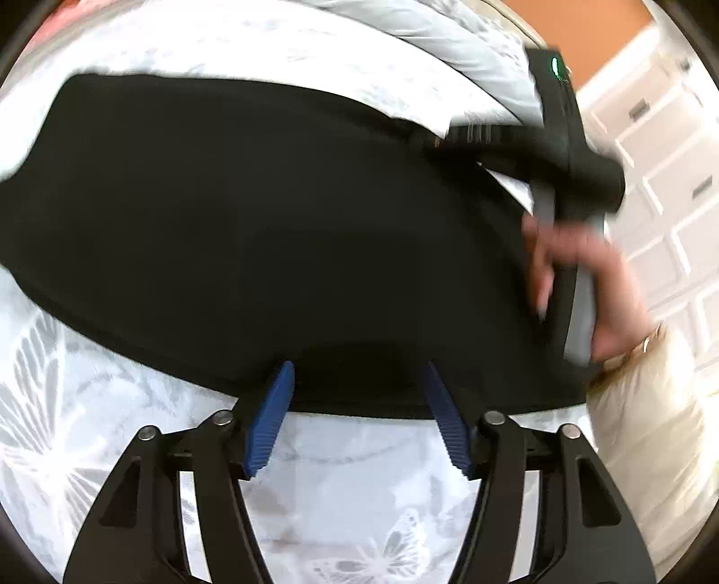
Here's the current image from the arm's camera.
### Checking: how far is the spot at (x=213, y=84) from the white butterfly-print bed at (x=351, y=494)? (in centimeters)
27 centimetres.

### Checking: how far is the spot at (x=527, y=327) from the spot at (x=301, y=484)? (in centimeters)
19 centimetres.

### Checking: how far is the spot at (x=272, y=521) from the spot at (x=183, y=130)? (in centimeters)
21 centimetres.

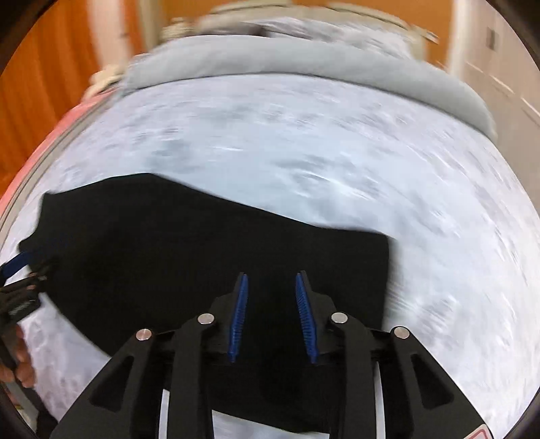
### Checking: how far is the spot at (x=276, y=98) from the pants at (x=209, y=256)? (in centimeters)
43 centimetres.

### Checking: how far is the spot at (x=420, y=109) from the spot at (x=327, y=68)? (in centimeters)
35 centimetres.

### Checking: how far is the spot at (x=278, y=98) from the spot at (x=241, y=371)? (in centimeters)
52 centimetres.

